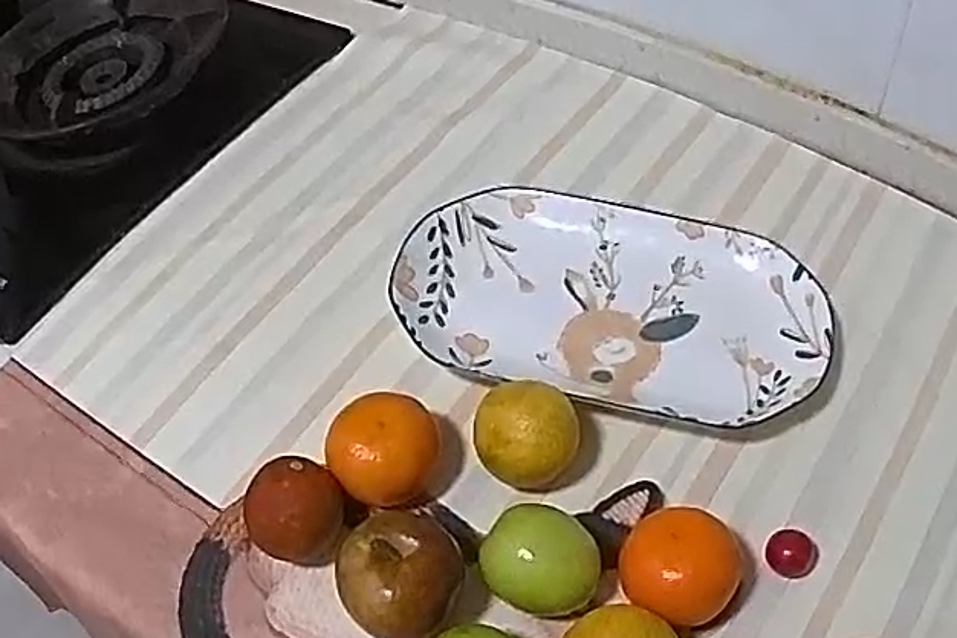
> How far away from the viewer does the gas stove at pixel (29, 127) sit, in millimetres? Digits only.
681
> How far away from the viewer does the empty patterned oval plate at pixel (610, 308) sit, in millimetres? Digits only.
594
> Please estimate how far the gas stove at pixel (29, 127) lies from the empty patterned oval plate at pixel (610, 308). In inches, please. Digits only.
19.8
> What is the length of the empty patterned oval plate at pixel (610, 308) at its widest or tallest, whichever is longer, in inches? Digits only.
11.2
